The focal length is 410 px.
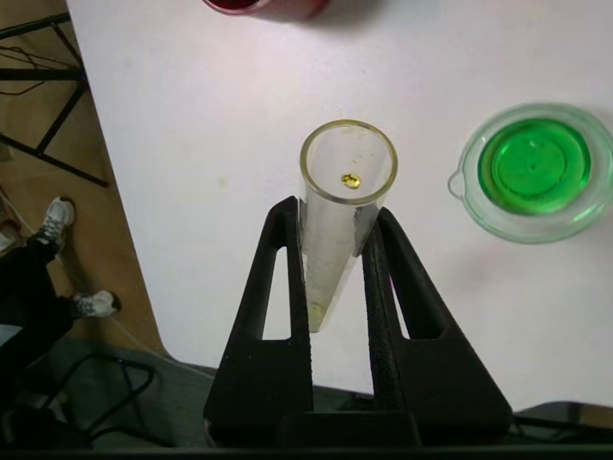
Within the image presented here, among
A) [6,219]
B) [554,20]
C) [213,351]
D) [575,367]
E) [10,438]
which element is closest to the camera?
[554,20]

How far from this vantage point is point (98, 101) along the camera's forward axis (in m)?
0.452

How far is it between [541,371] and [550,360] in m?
0.013

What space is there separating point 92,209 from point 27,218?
1.687ft

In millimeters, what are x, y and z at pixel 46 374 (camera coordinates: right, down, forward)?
(-1416, 782, 2190)

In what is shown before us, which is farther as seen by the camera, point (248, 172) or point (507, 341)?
point (248, 172)

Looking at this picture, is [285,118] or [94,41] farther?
[94,41]

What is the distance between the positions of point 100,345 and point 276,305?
6.334 feet

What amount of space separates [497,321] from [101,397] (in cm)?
234.6

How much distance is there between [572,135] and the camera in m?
0.275

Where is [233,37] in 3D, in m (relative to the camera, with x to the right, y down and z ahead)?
(-0.065, -0.170, 0.360)

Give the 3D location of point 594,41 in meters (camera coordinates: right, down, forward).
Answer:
(0.180, -0.118, 0.259)

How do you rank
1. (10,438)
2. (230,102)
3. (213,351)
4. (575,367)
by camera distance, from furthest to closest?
(10,438) → (213,351) → (230,102) → (575,367)

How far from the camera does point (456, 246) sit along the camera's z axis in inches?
13.14

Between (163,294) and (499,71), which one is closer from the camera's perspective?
(499,71)

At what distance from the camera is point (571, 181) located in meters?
0.282

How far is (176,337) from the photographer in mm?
519

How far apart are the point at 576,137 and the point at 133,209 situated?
0.436 metres

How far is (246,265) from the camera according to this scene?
43.2 cm

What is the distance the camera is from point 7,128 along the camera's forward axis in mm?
1812

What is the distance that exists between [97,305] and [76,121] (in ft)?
2.637

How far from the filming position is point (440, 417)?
0.068m

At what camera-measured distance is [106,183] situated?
1.625 m
